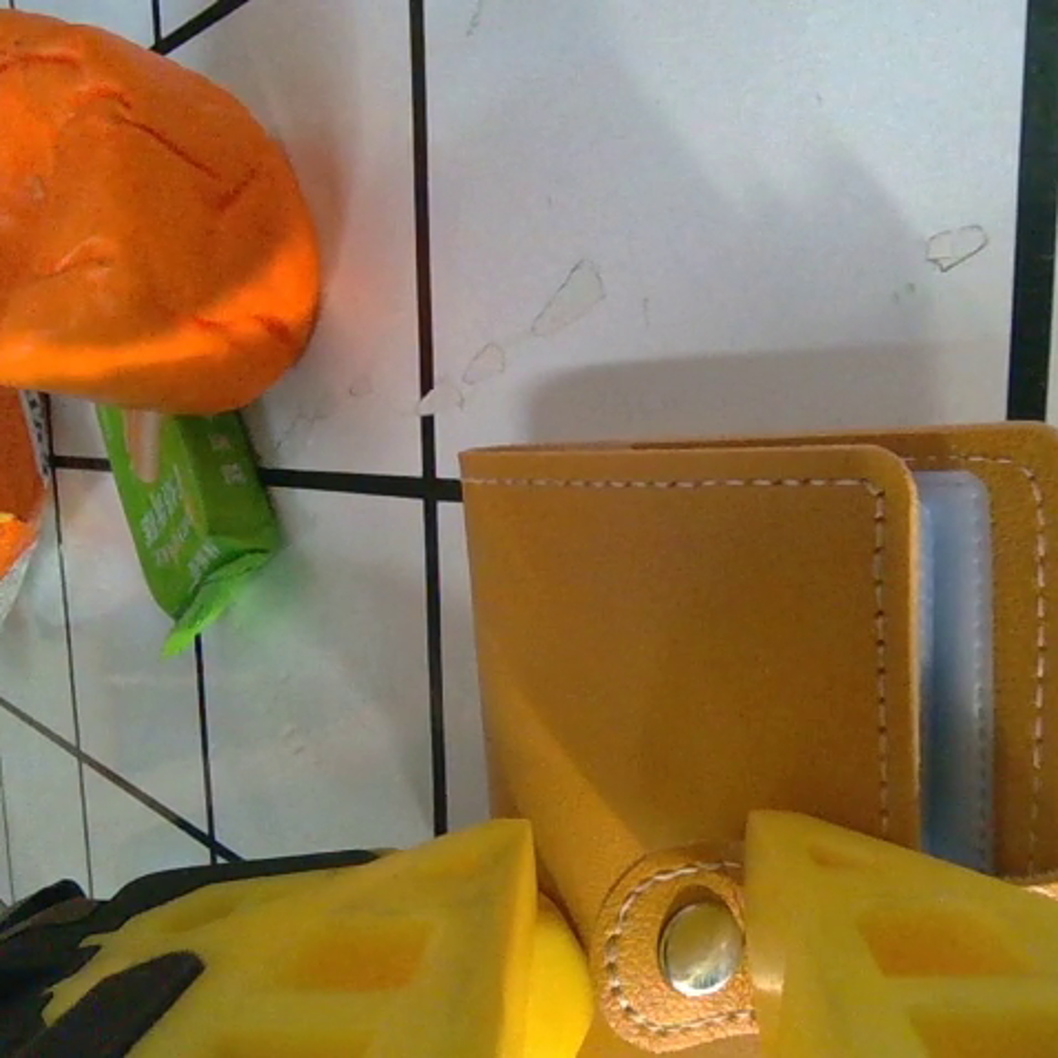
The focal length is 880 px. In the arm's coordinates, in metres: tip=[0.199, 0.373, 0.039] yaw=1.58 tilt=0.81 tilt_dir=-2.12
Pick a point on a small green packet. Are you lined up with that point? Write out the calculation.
Small green packet: at (189, 521)
Going straight down, the gripper lands at: (666, 848)
Error right in the picture ≈ -0.133 m
Error up in the picture ≈ 0.034 m
Picture right, in the arm's axes = (cos(yaw), sin(yaw)) = (cos(1.58), sin(1.58)) = (-0.009, 1.000)
Picture up, in the arm's axes = (-sin(yaw), cos(yaw)) = (-1.000, -0.009)
Move = error right * picture right + error up * picture up = -0.133 * (-0.009, 1.000) + 0.034 * (-1.000, -0.009) = (-0.033, -0.133) m
Target = tip + move = (0.199, 0.373) + (-0.033, -0.133) = (0.166, 0.240) m
Distance to move = sqrt((-0.033)^2 + (-0.133)^2) = 0.137 m
Lined up (within 0.02 m)? 0.137 >= 0.02, so no
